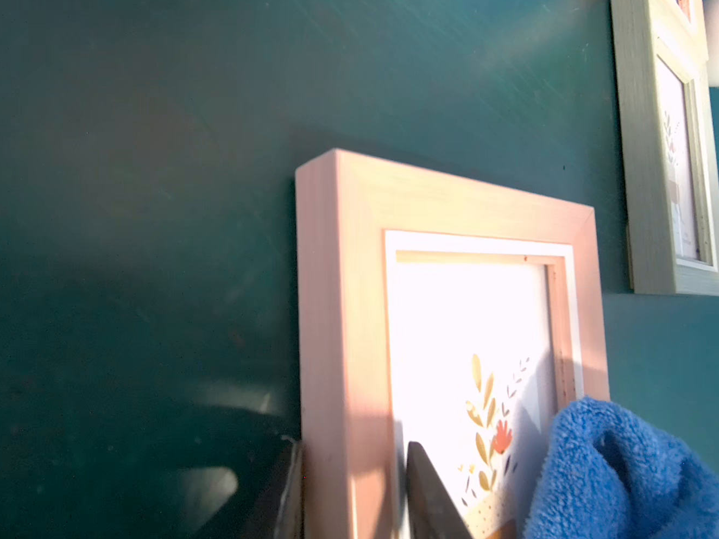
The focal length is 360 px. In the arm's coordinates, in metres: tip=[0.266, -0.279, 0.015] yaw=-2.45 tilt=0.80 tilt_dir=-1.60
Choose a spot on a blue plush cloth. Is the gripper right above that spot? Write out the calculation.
Blue plush cloth: pixel (624, 482)
Going straight down, the gripper lands at: (354, 432)
Error right in the picture ≈ 0.084 m
Error up in the picture ≈ -0.024 m
Picture right, in the arm's axes = (cos(yaw), sin(yaw)) = (cos(-2.45), sin(-2.45)) = (-0.770, -0.638)
Picture up, in the arm's axes = (-sin(yaw), cos(yaw)) = (0.638, -0.770)
Move = error right × picture right + error up × picture up = 0.084 × (-0.770, -0.638) + (-0.024) × (0.638, -0.770) = (-0.080, -0.035) m
New position = tip + move = (0.266, -0.279) + (-0.080, -0.035) = (0.186, -0.314) m
Length of the move = √((-0.080)² + (-0.035)²) = 0.087 m
Lined up (within 0.02 m)? 0.087 ≥ 0.02, so no
